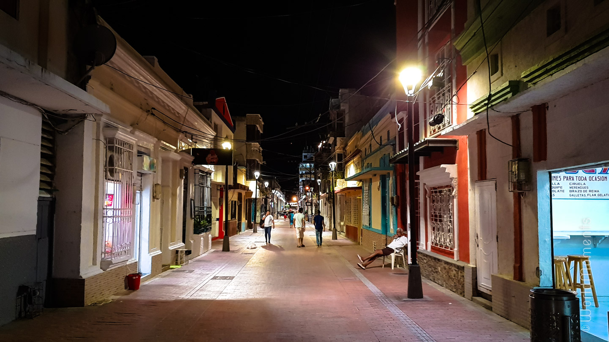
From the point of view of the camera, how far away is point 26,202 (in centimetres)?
695

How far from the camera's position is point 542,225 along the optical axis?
261 inches

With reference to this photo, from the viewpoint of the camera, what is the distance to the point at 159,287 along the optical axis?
998 centimetres

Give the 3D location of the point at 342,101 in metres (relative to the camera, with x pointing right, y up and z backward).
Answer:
(3.41, 6.27, -36.59)

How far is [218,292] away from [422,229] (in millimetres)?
6435

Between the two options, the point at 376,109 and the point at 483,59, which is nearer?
the point at 483,59

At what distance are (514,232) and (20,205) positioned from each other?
8578 millimetres

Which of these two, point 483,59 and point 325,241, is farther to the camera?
point 325,241

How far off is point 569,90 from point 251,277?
9020 millimetres

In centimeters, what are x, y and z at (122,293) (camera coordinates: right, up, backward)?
(-416, -279, -925)

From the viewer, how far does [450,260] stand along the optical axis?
1021 cm

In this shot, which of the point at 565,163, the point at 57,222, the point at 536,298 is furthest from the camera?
the point at 57,222

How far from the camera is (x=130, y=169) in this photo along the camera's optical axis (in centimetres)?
982

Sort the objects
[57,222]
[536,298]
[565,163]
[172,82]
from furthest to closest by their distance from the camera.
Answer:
[172,82] → [57,222] → [565,163] → [536,298]

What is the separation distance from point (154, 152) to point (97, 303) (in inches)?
187

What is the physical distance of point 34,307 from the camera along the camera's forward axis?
700 cm

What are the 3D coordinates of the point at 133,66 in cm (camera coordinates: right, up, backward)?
(-408, 248, -965)

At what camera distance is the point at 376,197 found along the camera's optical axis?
18672 millimetres

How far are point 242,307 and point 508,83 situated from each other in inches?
252

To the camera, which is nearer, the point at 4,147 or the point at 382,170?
the point at 4,147

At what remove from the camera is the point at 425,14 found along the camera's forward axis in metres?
12.4

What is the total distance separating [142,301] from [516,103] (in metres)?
8.07

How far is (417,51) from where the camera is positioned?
13414 mm
